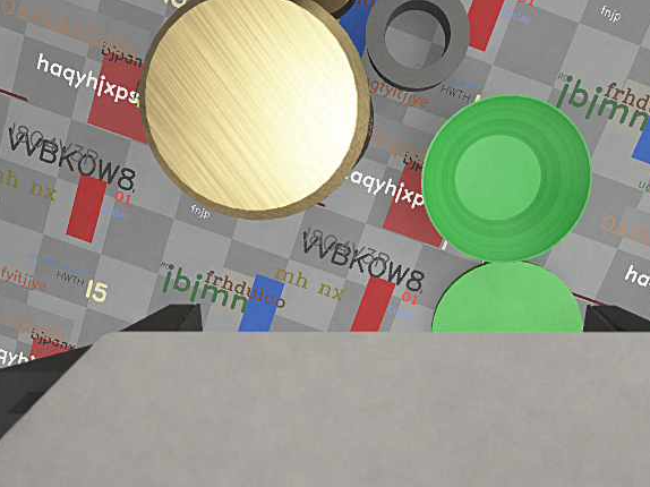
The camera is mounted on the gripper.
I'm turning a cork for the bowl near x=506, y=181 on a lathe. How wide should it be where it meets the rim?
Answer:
Around 8 cm
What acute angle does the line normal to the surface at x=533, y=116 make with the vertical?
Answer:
Around 42 degrees
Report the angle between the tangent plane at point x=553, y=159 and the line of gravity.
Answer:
Around 52 degrees
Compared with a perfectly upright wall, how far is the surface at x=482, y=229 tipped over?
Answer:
Around 52 degrees
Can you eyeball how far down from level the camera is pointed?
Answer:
Around 76 degrees
